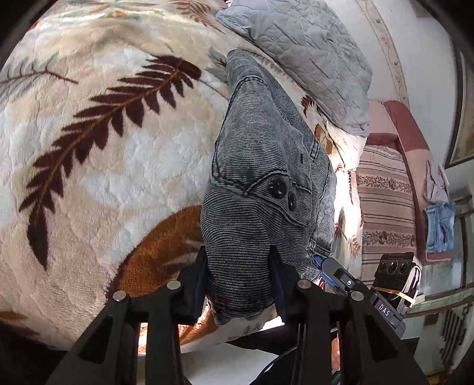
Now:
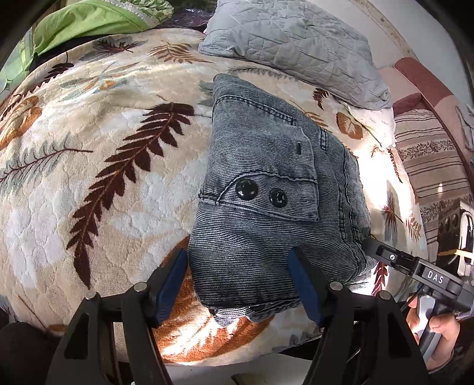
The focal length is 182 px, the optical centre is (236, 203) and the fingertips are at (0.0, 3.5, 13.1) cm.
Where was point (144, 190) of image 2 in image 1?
[130, 149]
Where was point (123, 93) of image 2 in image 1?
[132, 28]
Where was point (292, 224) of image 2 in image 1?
[292, 229]
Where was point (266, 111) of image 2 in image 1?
[278, 106]
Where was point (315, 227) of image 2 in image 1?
[303, 233]
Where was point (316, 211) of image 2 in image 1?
[310, 220]
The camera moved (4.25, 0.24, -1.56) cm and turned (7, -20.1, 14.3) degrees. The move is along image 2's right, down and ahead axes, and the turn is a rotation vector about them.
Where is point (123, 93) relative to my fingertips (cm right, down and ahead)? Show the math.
Match in image 1: (132, 28)
Lens distortion: too large to triangulate
Depth by eye ≈ 17.7 cm
Right of the camera ≈ -15.2 cm
Down from the camera ≈ -15.0 cm
Offset = (right, down, depth) − fingertips = (-15.2, -15.0, 17.7) − (0.0, 3.5, 13.1) = (-15.2, -18.5, 4.6) cm
Would the fingertips close on that exact spot? no
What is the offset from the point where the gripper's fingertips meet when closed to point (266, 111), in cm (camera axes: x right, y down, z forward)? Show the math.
Match in image 1: (278, 106)
Lens distortion: significant, but it mostly cancels in the depth
With the camera's turn undone = (278, 106) rotated by (-7, 20.1, -14.3) degrees = (322, 107)
Disparity in x = 322 − 266 = 56 px
Pixels from centre = 322 − 236 = 86 px
Depth = (focal length × move right − pixels from centre × move ahead) ÷ disparity = (182 × 4.25 − 86 × (-1.56)) ÷ 56 = (773.5 − (-134.16)) ÷ 56 = 907.66 ÷ 56 = 16.2 cm
Right of the camera ≈ 3.0 cm
Down from the camera ≈ -9.2 cm
Offset = (right, down, depth) − fingertips = (3.0, -9.2, 16.2) − (0.0, 3.5, 13.1) = (3.0, -12.7, 3.1) cm
Would the fingertips close on that exact spot? no
